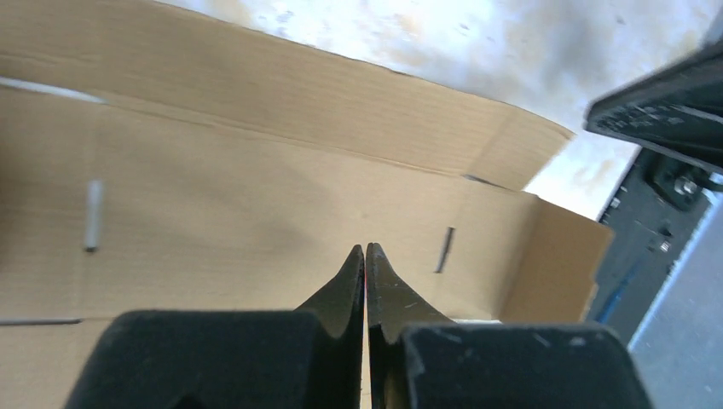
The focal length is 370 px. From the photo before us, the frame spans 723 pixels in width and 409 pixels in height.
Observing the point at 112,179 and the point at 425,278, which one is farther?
the point at 425,278

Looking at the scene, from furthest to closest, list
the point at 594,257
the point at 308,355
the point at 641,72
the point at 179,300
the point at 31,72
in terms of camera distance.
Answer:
the point at 641,72, the point at 594,257, the point at 179,300, the point at 31,72, the point at 308,355

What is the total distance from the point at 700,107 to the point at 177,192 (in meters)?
0.235

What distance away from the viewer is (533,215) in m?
0.233

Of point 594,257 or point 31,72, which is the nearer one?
point 31,72

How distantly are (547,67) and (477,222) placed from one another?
0.104 meters

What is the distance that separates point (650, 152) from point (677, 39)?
0.265ft

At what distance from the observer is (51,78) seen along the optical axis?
0.133 m

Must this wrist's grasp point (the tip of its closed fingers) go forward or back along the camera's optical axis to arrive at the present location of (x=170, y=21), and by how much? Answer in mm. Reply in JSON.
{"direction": "back", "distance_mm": 23}

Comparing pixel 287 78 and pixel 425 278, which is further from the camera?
pixel 425 278

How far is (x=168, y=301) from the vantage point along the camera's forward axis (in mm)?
168

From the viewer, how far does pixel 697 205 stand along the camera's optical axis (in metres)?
0.316

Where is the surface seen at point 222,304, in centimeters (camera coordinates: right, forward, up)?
(-7.0, 17.8, -4.9)

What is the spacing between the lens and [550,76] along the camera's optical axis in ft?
0.738

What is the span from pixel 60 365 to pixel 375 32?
0.674 ft

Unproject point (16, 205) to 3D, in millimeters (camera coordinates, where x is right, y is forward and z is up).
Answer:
(-133, 138, 0)

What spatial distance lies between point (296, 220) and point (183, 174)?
2.15 inches

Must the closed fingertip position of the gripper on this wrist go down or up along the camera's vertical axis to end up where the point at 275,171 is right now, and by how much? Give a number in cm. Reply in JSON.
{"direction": "up", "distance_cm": 3.5}

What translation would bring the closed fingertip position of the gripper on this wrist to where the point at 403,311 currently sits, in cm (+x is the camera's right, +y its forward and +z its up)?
(0.8, -6.5, -0.5)

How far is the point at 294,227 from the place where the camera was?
184 mm

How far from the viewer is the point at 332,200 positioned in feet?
0.617

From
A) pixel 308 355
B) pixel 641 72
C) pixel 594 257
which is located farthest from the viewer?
pixel 641 72

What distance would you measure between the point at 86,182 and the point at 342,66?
4.41 inches

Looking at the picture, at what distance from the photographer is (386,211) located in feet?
0.658

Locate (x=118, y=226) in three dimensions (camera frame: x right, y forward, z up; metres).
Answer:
(-0.105, 0.153, -0.009)

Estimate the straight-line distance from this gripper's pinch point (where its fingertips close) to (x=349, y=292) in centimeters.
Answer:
5.4

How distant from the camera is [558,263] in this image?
8.51 inches
